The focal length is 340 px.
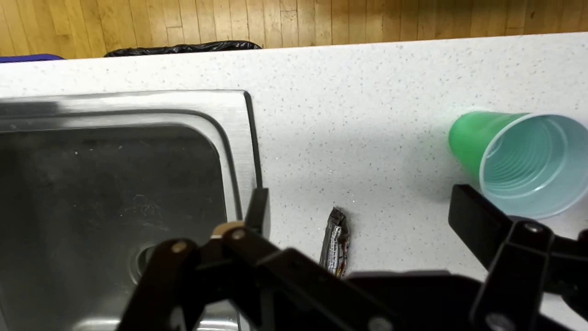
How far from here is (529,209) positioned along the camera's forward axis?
0.29m

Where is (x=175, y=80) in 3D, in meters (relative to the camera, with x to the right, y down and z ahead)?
(-0.139, -0.093, 0.382)

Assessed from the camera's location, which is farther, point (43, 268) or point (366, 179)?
point (43, 268)

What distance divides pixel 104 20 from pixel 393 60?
1208 millimetres

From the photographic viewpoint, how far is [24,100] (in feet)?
1.31

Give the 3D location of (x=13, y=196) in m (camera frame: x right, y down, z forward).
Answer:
(-0.456, 0.056, 0.539)

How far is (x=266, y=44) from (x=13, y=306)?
978mm

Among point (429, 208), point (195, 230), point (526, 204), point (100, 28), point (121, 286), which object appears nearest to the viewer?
point (526, 204)

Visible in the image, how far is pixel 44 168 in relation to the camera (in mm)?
558

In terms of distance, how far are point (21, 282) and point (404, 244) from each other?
23.92 inches

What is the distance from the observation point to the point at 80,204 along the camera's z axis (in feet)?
1.91

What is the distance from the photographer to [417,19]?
1136mm

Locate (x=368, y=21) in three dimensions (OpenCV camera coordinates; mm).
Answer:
(243, -479, 1145)

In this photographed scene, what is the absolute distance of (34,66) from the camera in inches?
15.20

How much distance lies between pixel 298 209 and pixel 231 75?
180 millimetres

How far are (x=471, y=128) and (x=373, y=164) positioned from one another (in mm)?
112

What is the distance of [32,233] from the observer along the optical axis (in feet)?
1.87

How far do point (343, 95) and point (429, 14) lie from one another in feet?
3.11

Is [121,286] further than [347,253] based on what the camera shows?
Yes

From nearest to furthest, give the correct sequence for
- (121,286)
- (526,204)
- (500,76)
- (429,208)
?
(526,204)
(500,76)
(429,208)
(121,286)

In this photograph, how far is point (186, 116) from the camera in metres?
0.40

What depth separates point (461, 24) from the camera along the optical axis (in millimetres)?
1133
